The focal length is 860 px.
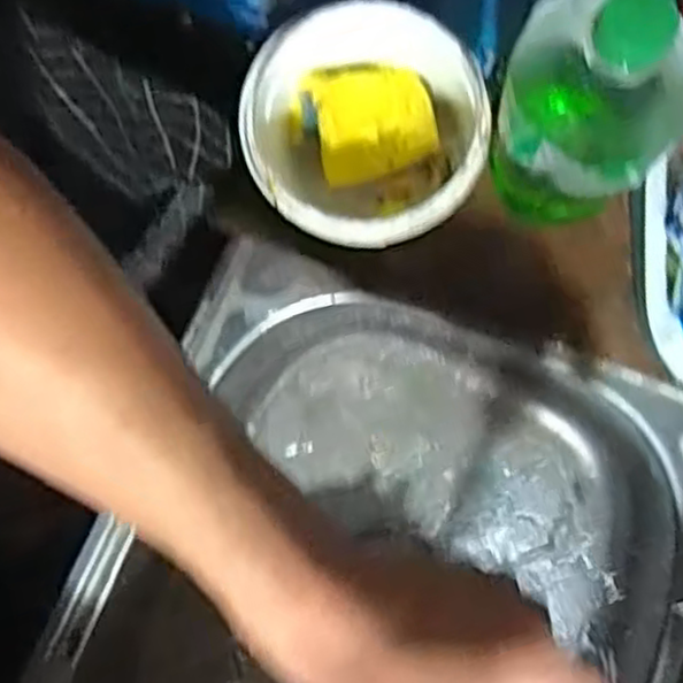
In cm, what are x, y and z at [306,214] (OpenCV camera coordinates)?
(-1.9, -6.9, 46.1)

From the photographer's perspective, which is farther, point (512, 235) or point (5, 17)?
point (5, 17)

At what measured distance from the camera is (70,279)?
0.325 m

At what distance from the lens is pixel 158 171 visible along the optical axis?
882 mm

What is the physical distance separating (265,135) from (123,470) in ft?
0.855

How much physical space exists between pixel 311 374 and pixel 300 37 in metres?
0.333

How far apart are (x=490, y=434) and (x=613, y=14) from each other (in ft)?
1.499

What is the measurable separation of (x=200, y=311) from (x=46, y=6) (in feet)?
0.896

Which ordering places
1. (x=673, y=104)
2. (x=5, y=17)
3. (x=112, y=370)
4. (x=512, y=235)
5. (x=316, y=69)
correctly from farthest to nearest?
(x=5, y=17)
(x=512, y=235)
(x=316, y=69)
(x=673, y=104)
(x=112, y=370)

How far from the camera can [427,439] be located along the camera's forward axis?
0.717 m

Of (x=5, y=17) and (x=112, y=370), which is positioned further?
(x=5, y=17)

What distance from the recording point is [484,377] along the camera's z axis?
0.709 metres

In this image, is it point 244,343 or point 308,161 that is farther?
point 244,343

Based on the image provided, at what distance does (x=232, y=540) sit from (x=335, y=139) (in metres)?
0.275

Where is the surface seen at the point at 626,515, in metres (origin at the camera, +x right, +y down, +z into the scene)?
(0.240, 0.146, 0.722)

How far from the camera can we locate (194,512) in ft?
1.061

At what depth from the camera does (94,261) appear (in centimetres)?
33.0

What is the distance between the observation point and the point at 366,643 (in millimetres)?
322

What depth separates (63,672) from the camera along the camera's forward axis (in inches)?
23.56

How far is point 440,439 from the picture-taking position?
0.717 meters

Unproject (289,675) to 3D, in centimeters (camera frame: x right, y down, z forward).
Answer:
(-1.7, 11.7, 32.4)

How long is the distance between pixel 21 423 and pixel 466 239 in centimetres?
35.7

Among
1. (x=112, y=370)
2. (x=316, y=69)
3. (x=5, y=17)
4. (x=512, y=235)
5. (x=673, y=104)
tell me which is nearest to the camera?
(x=112, y=370)
